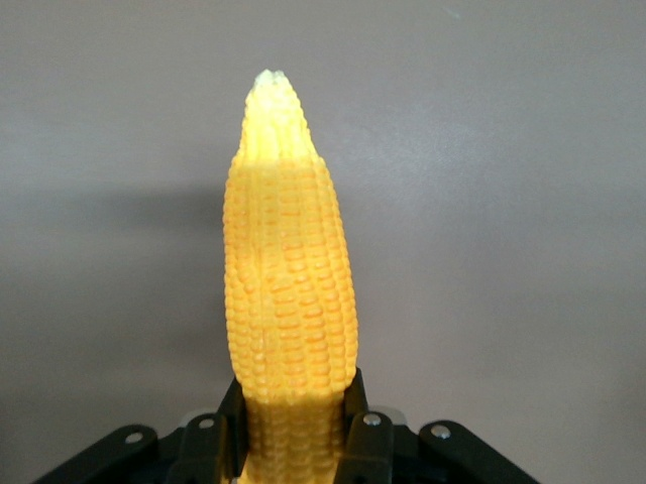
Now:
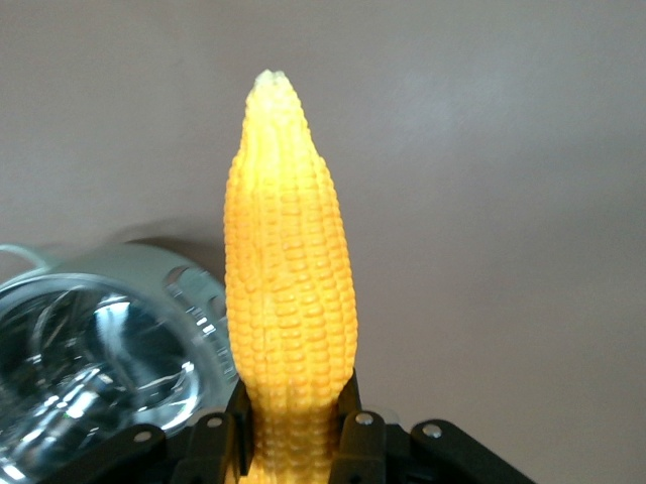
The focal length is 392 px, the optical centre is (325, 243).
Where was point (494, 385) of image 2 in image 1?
out of view
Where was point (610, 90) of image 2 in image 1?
[445, 249]
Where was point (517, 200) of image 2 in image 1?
hidden
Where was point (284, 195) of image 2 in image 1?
moved
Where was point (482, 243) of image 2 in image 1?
hidden
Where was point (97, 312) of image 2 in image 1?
out of view
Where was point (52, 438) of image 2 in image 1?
out of view
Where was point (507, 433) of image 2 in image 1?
out of view
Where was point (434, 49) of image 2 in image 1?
[201, 146]
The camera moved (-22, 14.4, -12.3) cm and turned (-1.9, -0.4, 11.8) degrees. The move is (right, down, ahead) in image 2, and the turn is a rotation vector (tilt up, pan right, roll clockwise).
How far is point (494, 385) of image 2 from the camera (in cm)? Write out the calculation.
Match in image 1: out of view, so can't triangulate
Estimated depth ~ 48.8 cm
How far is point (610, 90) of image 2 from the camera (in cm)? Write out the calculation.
Match in image 1: (445, 249)
Lens distortion: small
Without the rotation = (445, 249) rotated by (1.9, 0.4, -11.8) degrees = (445, 211)
Shift in x = 445 - 610 = -165 px
Pixels from centre = 445 - 325 = 120 px
Depth = (focal length * move right - pixels from centre * move ahead) / shift = (392 * (-22) - 120 * (-12.3)) / (-165) = (-8624 - (-1476)) / (-165) = -7148 / (-165) = 43.3 cm
